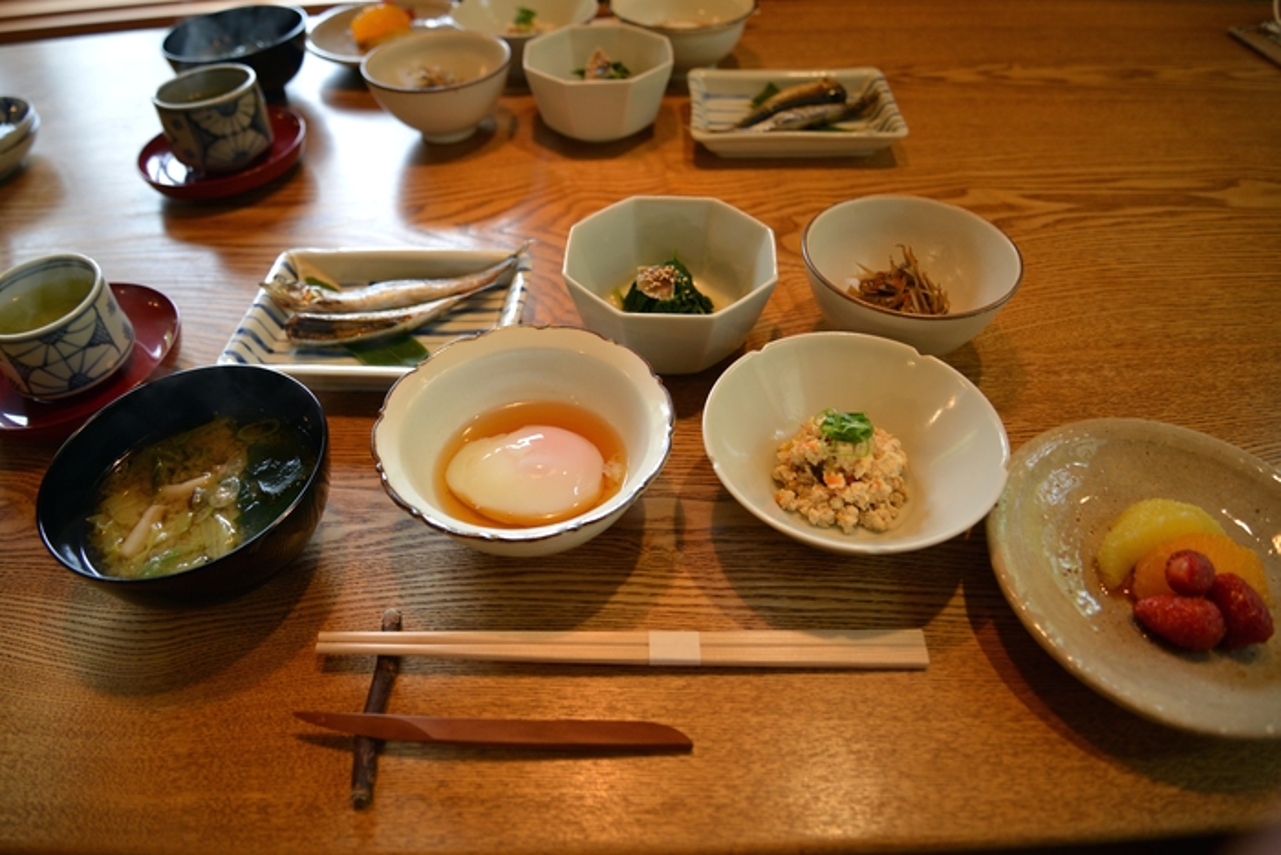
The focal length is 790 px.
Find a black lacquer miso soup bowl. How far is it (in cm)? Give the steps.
Location: (191, 486)
Endpoints: (44, 541), (326, 431)
Size in pixels = √((326 − 44)² + (541 − 431)²) = 303 px
Actual size ≈ 12.1 cm
Depth = focal length × actual size / size in pixels = 790 × 12.1 / 303 = 31.5 cm
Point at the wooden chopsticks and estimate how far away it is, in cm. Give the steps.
Location: (652, 647)
Endpoints: (317, 647), (926, 652)
Size in pixels = √((926 − 317)² + (652 − 647)²) = 609 px
Actual size ≈ 22.4 cm
Depth = focal length × actual size / size in pixels = 790 × 22.4 / 609 = 29.1 cm
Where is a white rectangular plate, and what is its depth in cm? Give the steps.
Location: (365, 271)
Endpoints: (222, 352), (529, 268)
Size in pixels = √((529 − 222)² + (352 − 268)²) = 318 px
Actual size ≈ 16.8 cm
Depth = focal length × actual size / size in pixels = 790 × 16.8 / 318 = 41.7 cm
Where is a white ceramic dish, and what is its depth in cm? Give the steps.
Location: (890, 403)
Endpoints: (707, 400), (1003, 465)
Size in pixels = √((1003 − 707)² + (465 − 400)²) = 303 px
Actual size ≈ 12.8 cm
Depth = focal length × actual size / size in pixels = 790 × 12.8 / 303 = 33.4 cm
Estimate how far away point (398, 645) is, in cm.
29.3
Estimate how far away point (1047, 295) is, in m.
0.44
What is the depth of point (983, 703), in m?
0.28
